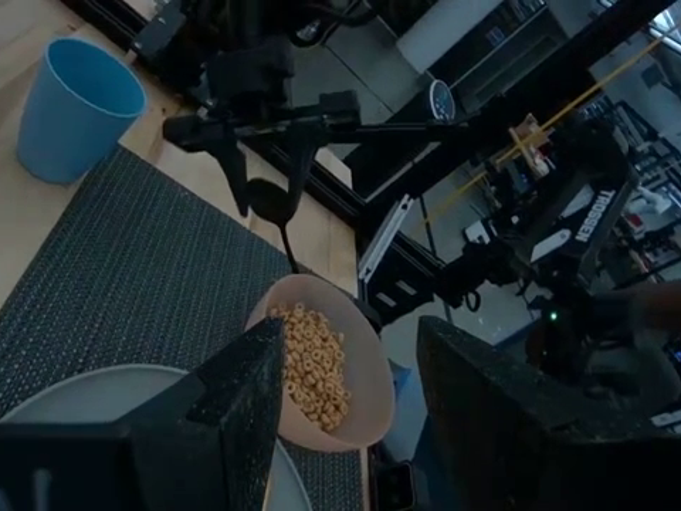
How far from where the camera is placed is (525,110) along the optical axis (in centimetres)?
62.9

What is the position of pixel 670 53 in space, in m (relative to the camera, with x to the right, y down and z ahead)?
(2.782, -1.709, 4.025)

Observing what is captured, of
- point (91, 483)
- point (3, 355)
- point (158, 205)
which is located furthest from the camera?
point (158, 205)

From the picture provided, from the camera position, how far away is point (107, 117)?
0.34 m

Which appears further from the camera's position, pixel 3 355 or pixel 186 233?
pixel 186 233

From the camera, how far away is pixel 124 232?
412mm

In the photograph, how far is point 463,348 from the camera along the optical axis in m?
0.09

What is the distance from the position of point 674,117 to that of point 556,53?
4.26 meters

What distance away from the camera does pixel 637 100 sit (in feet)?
13.46

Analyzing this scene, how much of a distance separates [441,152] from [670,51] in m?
4.53

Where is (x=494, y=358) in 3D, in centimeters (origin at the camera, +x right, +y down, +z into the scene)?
(2.7, 1.8, 8.2)

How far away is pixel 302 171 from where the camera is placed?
42.2 cm

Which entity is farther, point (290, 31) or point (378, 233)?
point (378, 233)

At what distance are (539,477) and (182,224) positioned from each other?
18.22 inches

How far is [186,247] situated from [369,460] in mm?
294

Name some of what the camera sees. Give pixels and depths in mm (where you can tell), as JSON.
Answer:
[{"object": "dark spoon", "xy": [270, 206], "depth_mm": 437}, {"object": "handle", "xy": [288, 254]}]

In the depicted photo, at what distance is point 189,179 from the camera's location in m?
0.53

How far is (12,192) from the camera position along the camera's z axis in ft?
1.15
